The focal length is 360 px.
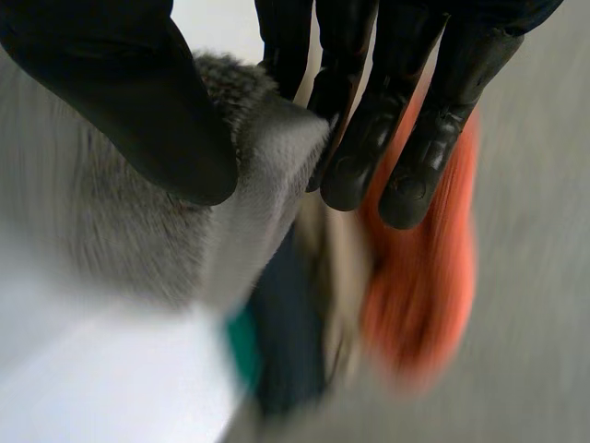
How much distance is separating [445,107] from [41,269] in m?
0.187

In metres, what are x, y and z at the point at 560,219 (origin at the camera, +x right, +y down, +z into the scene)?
(0.425, 0.001, 0.568)

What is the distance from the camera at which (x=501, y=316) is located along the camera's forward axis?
664 mm

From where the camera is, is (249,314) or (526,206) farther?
(526,206)

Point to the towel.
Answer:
(253, 149)

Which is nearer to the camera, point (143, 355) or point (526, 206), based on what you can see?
point (143, 355)

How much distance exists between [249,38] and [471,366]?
2.385ft

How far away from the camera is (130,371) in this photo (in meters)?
0.207

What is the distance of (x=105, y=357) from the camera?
196 mm

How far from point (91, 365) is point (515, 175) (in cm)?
61.2

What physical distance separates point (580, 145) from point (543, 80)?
4.30 inches

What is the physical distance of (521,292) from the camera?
0.634 meters

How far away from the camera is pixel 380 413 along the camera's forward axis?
0.872 meters

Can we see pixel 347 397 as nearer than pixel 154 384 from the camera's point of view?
No

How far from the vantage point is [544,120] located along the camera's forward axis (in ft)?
1.729

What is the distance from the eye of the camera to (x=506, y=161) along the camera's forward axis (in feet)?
1.857

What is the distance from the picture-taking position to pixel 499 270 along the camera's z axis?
24.98 inches

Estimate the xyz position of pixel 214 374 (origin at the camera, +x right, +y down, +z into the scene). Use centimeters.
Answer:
(-5.7, 11.5, 26.7)
